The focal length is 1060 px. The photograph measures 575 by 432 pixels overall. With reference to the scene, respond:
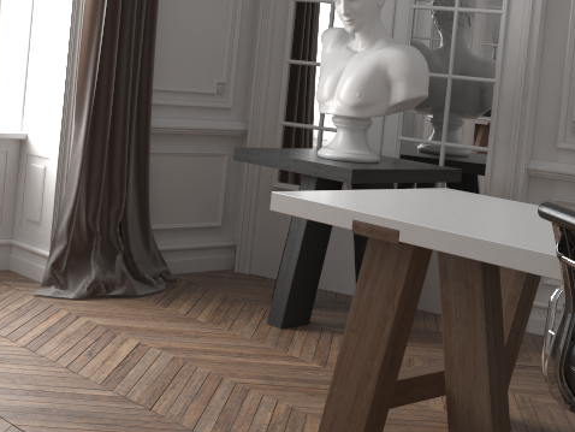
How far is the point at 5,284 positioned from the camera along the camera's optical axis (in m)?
5.10

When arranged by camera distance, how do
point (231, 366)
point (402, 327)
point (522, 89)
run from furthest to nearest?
point (522, 89)
point (231, 366)
point (402, 327)

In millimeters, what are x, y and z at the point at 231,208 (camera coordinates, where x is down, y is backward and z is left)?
(-43, -5918, 308)

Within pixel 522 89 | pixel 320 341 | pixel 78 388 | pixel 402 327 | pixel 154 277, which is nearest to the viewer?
pixel 402 327

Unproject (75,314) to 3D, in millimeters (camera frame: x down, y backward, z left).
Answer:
(416, -4656, 907)

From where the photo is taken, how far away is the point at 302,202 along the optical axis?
328 cm

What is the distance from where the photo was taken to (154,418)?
347 cm

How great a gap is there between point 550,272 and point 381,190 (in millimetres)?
1123

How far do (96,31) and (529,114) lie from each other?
6.80 feet

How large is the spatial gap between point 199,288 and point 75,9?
1504mm

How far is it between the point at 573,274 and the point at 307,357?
86.3 inches

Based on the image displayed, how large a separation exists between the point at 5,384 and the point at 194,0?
252cm

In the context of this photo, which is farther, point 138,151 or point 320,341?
point 138,151

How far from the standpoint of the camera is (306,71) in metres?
5.59

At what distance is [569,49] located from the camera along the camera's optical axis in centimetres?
491

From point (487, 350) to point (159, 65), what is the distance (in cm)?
273

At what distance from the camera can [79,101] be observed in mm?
4998

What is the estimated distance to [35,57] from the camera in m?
5.24

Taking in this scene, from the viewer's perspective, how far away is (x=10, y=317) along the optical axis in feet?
14.8

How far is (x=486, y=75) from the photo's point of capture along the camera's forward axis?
508 cm

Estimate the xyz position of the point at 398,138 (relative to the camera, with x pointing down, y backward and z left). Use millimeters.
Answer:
(-387, -5332, -560)

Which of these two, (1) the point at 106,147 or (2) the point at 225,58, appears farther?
(2) the point at 225,58

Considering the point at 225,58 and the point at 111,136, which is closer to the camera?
the point at 111,136
